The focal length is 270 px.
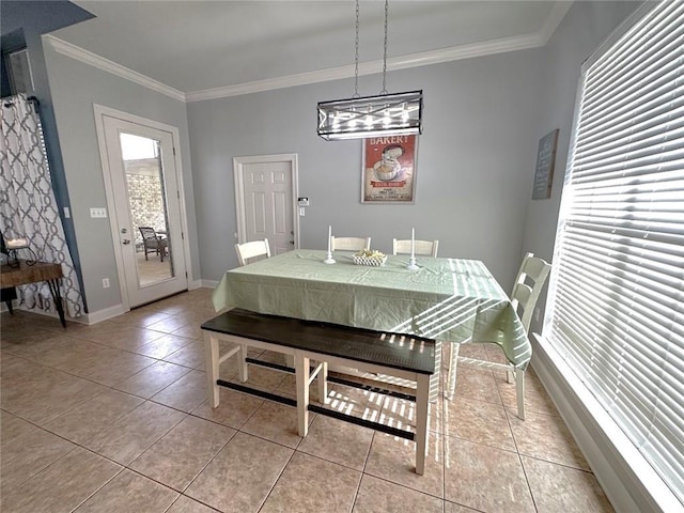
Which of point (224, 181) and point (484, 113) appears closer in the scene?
point (484, 113)

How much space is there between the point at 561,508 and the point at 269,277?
6.04 feet

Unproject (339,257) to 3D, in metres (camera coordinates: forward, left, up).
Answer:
(2.39, 0.02, 0.00)

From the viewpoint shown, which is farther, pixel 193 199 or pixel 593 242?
pixel 193 199

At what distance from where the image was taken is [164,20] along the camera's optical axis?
2348 mm

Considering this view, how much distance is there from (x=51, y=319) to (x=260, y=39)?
3.86 m

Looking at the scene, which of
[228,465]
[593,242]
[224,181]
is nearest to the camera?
[228,465]

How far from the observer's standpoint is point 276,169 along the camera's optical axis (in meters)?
3.70

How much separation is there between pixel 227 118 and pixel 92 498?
3984mm

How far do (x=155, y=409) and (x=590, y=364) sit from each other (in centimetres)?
272

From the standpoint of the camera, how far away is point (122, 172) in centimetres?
324

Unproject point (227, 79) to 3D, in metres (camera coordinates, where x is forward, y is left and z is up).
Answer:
(3.45, 1.45, 2.23)

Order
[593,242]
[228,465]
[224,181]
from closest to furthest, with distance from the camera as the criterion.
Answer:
[228,465], [593,242], [224,181]

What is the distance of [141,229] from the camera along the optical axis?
11.6 feet

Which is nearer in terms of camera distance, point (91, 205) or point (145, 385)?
point (145, 385)

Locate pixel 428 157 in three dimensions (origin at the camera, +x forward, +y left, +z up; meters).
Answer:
(3.04, -0.96, 1.10)

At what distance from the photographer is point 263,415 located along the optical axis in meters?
1.73

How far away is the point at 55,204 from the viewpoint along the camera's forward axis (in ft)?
9.18

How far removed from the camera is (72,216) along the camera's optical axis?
111 inches

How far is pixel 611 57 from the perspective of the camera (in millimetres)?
1588

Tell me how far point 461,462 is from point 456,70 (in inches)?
133

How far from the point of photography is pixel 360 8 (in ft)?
7.14

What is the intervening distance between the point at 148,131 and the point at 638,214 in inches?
184
